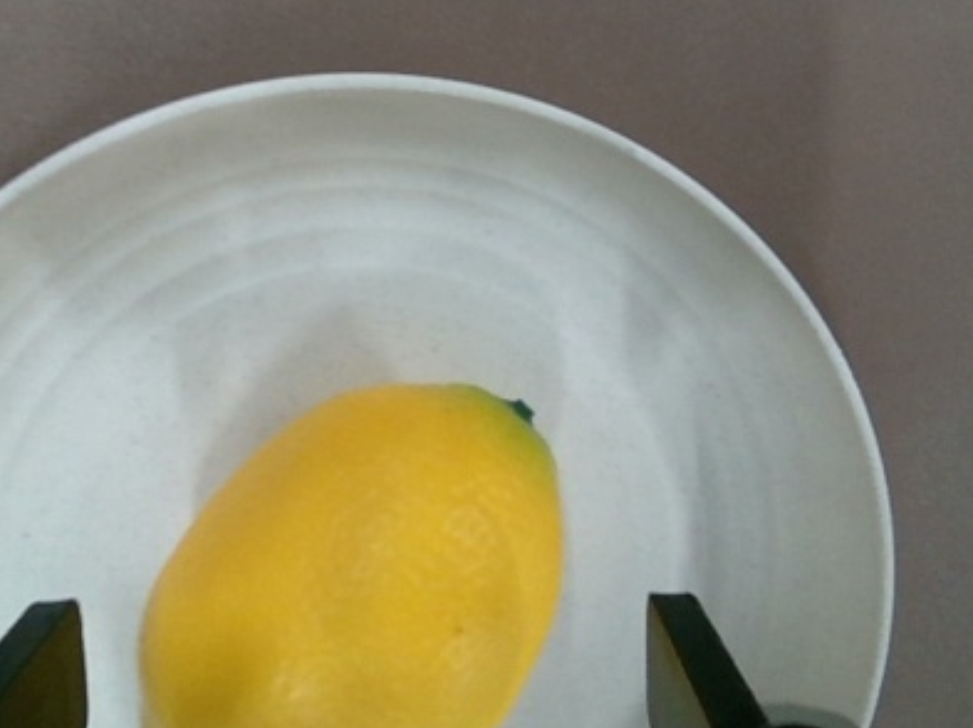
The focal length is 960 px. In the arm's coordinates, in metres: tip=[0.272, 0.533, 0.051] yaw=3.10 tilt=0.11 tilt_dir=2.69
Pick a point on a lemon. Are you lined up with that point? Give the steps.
Lemon: at (350, 617)
Spot straight below the gripper: (366, 612)
Error right in the picture ≈ -0.003 m
Error up in the picture ≈ 0.006 m
Picture right, in the arm's axes = (cos(yaw), sin(yaw)) = (cos(3.10), sin(3.10)) = (-0.999, 0.042)
Picture up, in the arm's axes = (-sin(yaw), cos(yaw)) = (-0.042, -0.999)
Move = error right × picture right + error up × picture up = -0.003 × (-0.999, 0.042) + 0.006 × (-0.042, -0.999) = (0.003, -0.006) m
New position = tip + move = (0.272, 0.533) + (0.003, -0.006) = (0.275, 0.527) m
Length of the move = √(0.003² + (-0.006)²) = 0.007 m
Lined up (within 0.02 m)? 0.007 < 0.02, so yes
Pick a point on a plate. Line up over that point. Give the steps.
Plate: at (256, 248)
Spot straight below the gripper: (366, 612)
Error right in the picture ≈ -0.018 m
Error up in the picture ≈ 0.058 m
Picture right, in the arm's axes = (cos(yaw), sin(yaw)) = (cos(3.10), sin(3.10)) = (-0.999, 0.042)
Picture up, in the arm's axes = (-sin(yaw), cos(yaw)) = (-0.042, -0.999)
Move = error right × picture right + error up × picture up = -0.018 × (-0.999, 0.042) + 0.058 × (-0.042, -0.999) = (0.016, -0.059) m
New position = tip + move = (0.272, 0.533) + (0.016, -0.059) = (0.288, 0.474) m
Length of the move = √(0.016² + (-0.059)²) = 0.061 m
Lined up before moving (within 0.02 m)? 0.061 ≥ 0.02, so no
